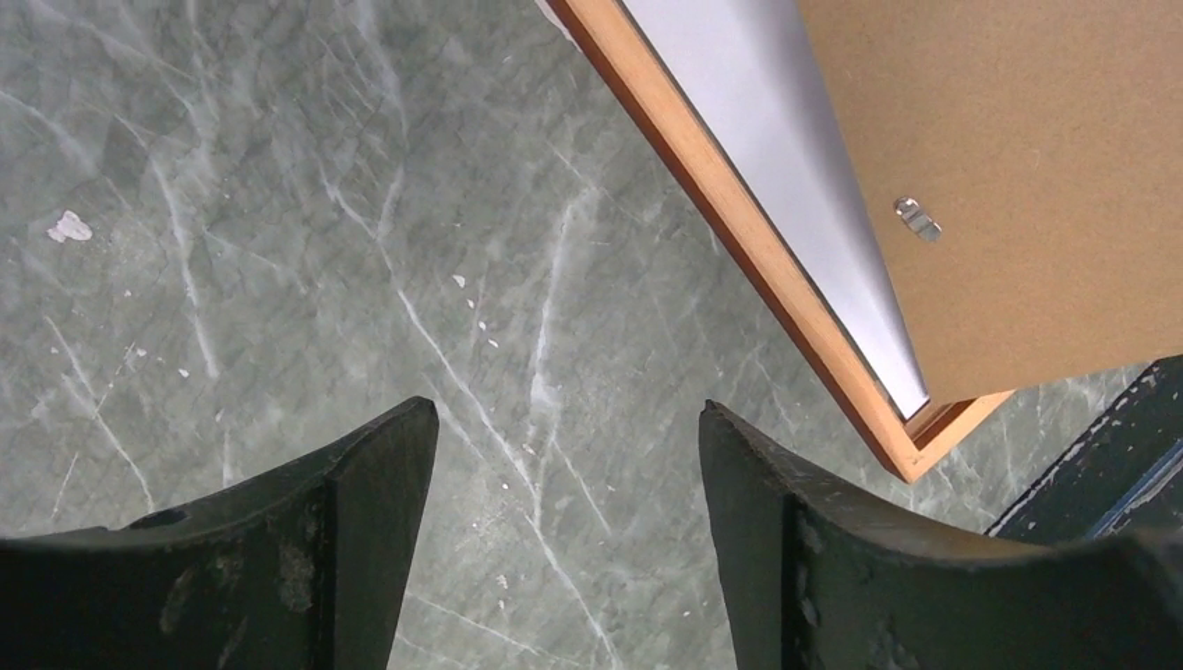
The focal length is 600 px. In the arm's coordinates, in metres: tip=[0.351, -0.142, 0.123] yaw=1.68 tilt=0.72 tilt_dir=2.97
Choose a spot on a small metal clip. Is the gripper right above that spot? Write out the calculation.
Small metal clip: at (910, 210)
Where the gripper would land: (516, 327)
Error right in the image ≈ 0.156 m
Error up in the image ≈ 0.050 m
Image right, in the arm's axes = (cos(yaw), sin(yaw)) = (cos(1.68), sin(1.68)) = (-0.109, 0.994)
Image up, in the arm's axes = (-sin(yaw), cos(yaw)) = (-0.994, -0.109)
Move = error right × image right + error up × image up = 0.156 × (-0.109, 0.994) + 0.050 × (-0.994, -0.109) = (-0.067, 0.150) m
New position = tip + move = (0.351, -0.142) + (-0.067, 0.150) = (0.284, 0.008) m
Distance to move = √((-0.067)² + 0.150²) = 0.164 m
Lined up (within 0.02 m)? 0.164 ≥ 0.02, so no
